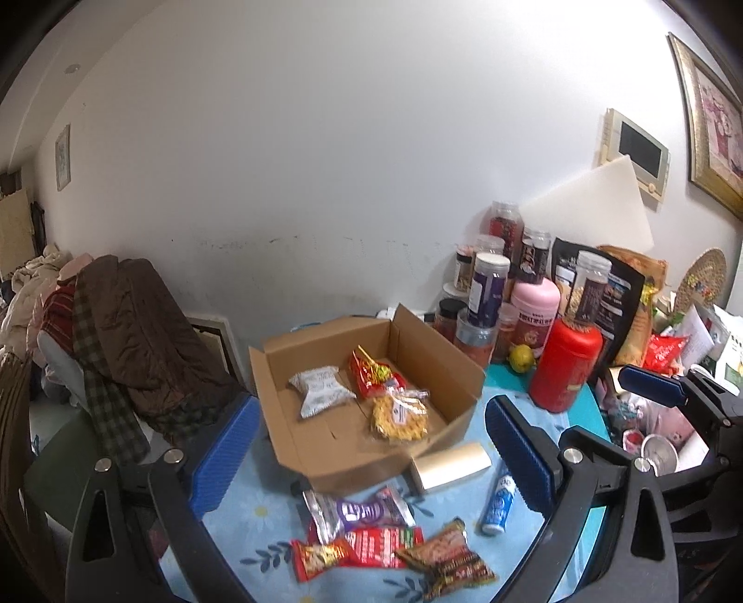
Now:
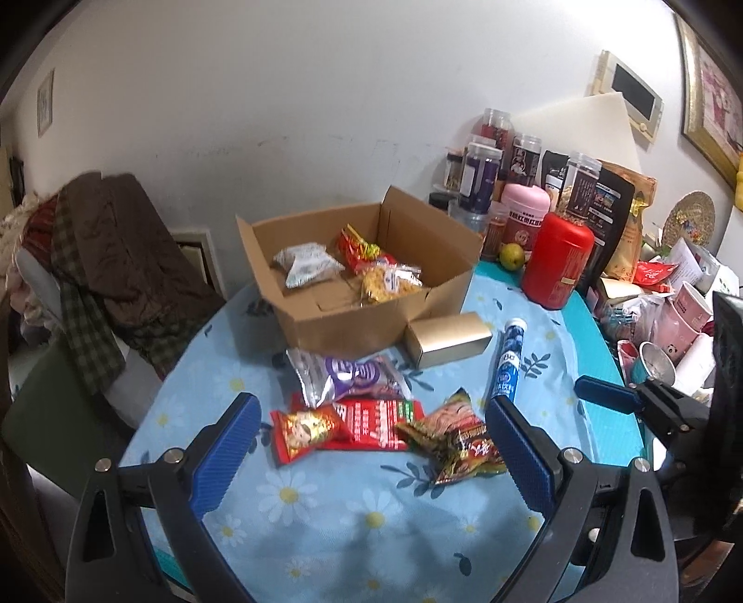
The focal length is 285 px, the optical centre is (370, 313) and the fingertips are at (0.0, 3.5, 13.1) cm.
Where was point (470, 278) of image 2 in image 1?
[473, 410]
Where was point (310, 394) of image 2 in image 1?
[324, 532]
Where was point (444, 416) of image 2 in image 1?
[436, 547]
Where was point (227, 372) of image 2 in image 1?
[252, 499]
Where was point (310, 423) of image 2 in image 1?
[324, 554]
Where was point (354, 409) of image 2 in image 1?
[362, 536]
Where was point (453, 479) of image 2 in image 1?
[441, 595]
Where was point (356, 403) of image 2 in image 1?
[364, 531]
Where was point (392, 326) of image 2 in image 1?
[397, 464]
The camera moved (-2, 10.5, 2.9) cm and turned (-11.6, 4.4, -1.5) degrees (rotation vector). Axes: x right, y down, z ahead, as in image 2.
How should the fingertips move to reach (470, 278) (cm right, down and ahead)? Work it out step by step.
Match in image 1: (473, 410)
Lens distortion: too large to triangulate
Depth by eye ~ 34.5 cm
Right of the camera ~ 12.7 cm
Down from the camera ~ -4.5 cm
Offset = (right, down, depth) - fingertips = (12.7, -4.5, 34.5) - (0.0, 3.5, 13.1) = (12.7, -8.0, 21.4) cm
Would closing now pinch that exact spot? no
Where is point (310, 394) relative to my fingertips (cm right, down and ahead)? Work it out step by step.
Match in image 1: (324, 532)
Lens distortion: too large to triangulate
Depth by eye ~ 22.9 cm
Right of the camera ~ -5.0 cm
Down from the camera ~ 6.8 cm
Offset = (right, down, depth) - fingertips = (-5.0, 6.8, 22.9) - (0.0, 3.5, 13.1) = (-5.0, 3.3, 9.8) cm
Would closing now pinch that exact spot? no
